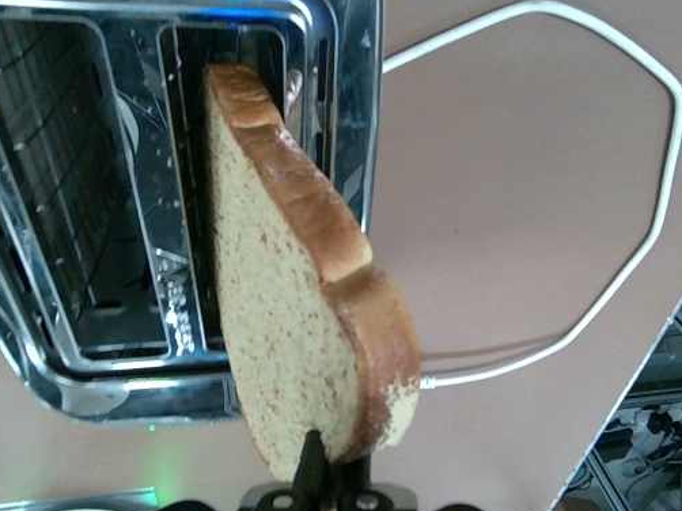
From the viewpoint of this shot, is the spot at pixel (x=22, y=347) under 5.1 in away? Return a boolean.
false

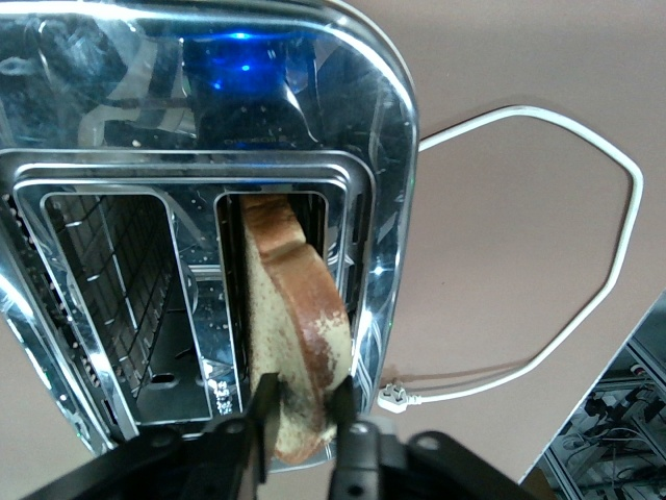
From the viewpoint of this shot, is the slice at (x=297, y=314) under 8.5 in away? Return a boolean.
true

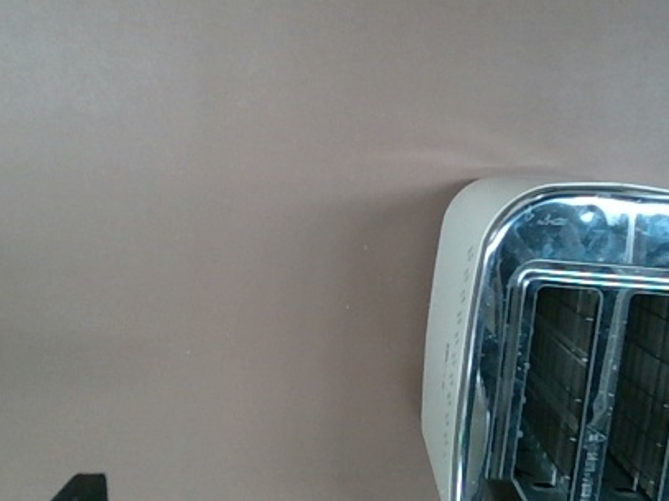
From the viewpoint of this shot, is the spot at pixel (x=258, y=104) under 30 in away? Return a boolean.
true

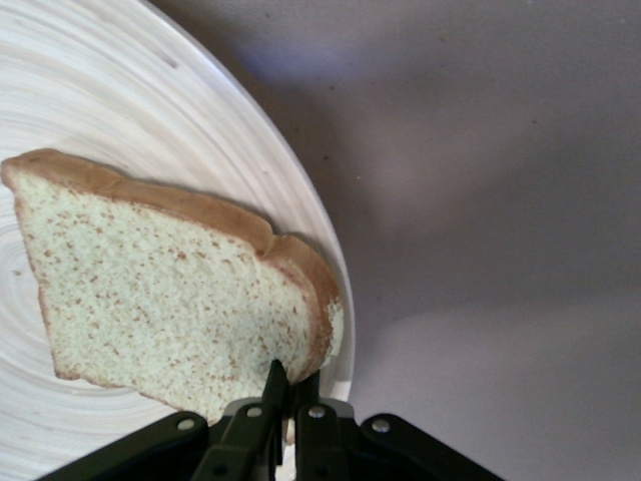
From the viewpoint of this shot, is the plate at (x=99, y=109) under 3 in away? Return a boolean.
false

